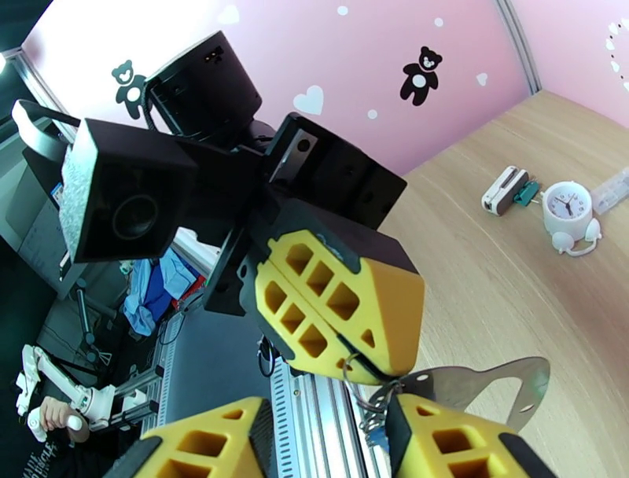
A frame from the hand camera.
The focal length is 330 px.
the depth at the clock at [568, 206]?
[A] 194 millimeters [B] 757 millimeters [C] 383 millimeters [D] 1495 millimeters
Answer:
C
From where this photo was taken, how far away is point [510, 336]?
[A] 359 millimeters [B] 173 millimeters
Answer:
A
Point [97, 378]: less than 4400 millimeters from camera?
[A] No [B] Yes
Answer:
B
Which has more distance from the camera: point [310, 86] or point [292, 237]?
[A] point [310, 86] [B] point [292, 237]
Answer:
A
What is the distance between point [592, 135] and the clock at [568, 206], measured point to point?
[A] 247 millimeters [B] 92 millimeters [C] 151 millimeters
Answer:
A
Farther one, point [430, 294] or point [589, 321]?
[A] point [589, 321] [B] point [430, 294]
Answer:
B
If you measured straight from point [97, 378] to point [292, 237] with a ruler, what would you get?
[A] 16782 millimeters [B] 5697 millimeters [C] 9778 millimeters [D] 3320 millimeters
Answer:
D
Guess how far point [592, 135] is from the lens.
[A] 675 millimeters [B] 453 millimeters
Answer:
B
